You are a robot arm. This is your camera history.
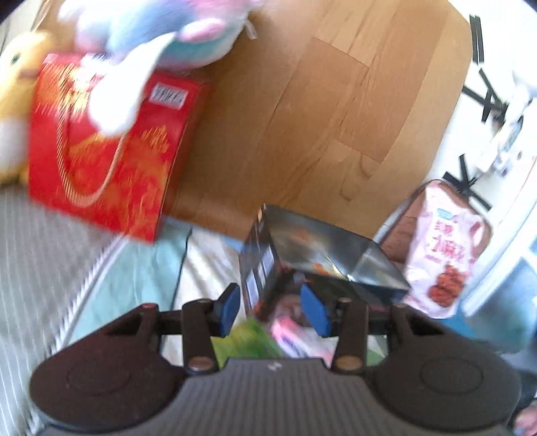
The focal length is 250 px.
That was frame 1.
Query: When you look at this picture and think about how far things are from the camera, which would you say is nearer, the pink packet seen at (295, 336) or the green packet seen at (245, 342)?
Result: green packet
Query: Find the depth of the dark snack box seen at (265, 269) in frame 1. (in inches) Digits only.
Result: 9.0
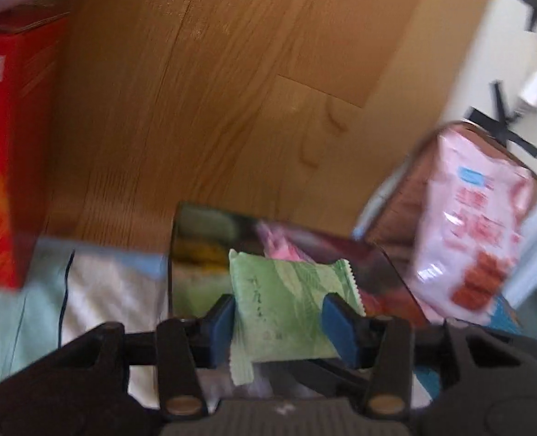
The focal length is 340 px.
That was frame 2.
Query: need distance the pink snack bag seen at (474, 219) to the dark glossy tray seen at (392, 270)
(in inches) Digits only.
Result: 4.9
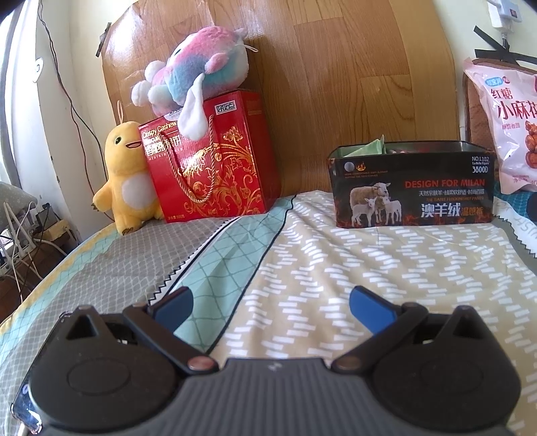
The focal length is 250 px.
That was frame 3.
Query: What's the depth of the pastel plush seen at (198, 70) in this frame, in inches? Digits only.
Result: 10.3
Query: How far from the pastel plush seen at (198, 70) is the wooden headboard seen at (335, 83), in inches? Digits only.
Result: 8.3
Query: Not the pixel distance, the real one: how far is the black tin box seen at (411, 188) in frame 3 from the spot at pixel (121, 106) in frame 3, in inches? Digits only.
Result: 24.0
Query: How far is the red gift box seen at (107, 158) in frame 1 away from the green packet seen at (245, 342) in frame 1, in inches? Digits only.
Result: 8.8
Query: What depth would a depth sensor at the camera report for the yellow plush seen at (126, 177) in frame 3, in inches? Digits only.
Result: 15.1
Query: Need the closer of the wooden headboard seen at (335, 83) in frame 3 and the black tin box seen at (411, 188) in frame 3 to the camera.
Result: black tin box
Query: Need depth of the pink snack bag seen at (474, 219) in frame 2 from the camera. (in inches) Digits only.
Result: 12.7
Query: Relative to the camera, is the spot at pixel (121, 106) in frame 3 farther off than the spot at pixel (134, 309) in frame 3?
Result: yes
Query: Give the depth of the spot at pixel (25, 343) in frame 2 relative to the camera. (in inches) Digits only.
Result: 7.0
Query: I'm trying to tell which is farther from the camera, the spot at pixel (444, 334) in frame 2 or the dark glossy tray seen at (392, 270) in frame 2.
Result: dark glossy tray seen at (392, 270) in frame 2
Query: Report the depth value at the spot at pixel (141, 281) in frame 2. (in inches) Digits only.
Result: 10.6
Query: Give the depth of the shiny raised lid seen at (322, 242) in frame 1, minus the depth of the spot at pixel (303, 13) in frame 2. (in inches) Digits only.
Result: 2.2
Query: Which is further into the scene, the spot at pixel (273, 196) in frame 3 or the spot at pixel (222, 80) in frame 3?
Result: spot at pixel (273, 196) in frame 3
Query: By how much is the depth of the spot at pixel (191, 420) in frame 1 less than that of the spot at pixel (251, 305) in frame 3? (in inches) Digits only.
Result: 5.8
